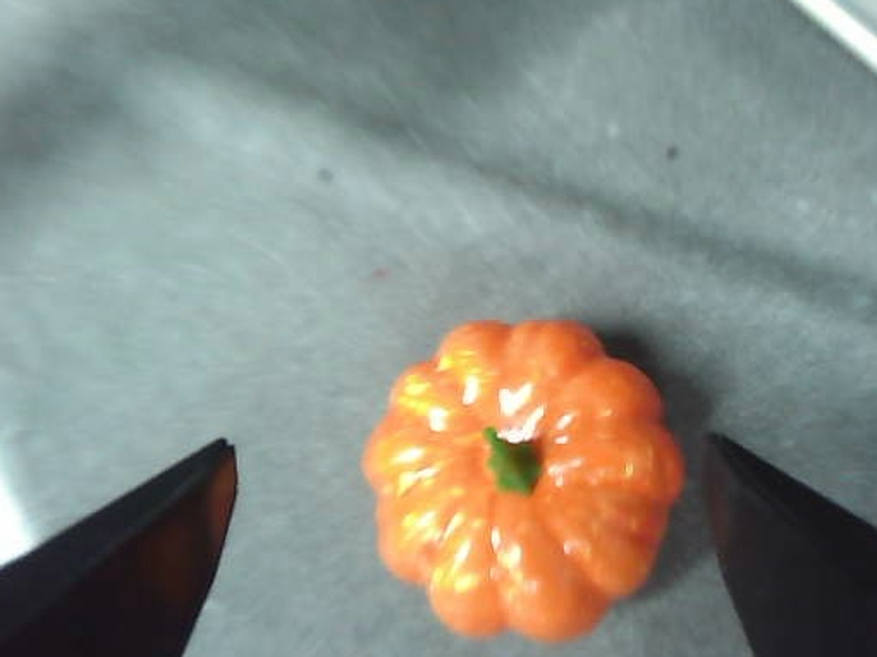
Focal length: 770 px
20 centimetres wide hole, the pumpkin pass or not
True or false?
true
